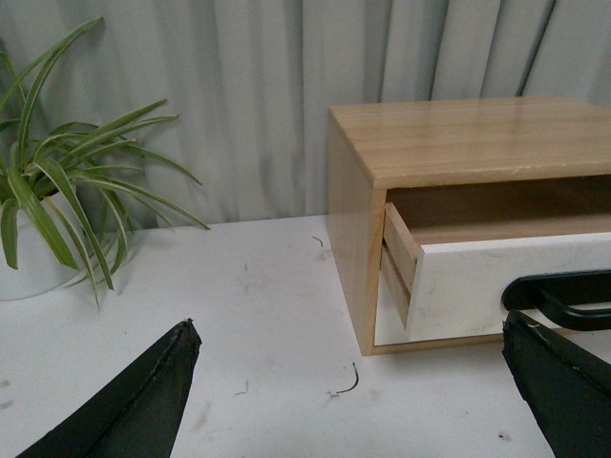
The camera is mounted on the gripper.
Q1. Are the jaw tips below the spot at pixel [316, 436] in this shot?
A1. no

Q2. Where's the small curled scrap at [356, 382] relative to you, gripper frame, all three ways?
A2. right 4.3 centimetres; down 25.1 centimetres; forward 18.0 centimetres

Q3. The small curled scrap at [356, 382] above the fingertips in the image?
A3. no

